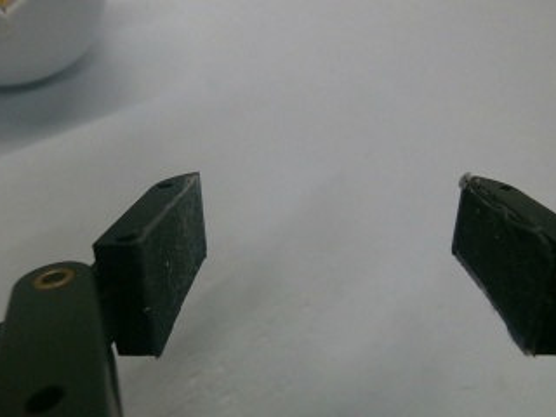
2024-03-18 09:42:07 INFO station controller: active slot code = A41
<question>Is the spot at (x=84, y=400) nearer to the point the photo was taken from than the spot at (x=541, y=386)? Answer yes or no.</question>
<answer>yes</answer>
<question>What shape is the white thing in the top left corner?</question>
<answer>Rounded, like a bowl</answer>
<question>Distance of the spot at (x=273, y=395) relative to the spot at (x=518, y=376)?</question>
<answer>9.8 cm</answer>
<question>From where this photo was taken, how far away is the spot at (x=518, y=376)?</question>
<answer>14.2 cm</answer>
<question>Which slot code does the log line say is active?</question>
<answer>The active slot code is A41.</answer>
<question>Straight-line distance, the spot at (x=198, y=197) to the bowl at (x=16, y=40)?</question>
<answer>9.3 cm</answer>
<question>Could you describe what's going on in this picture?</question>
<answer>Two dark gripper fingers reach into view, held open with nothing between them. Behind them is a mostly empty pale surface, with part of a white, rounded container showing in the top left corner.</answer>
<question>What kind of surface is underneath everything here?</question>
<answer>A plain, whitish surface</answer>
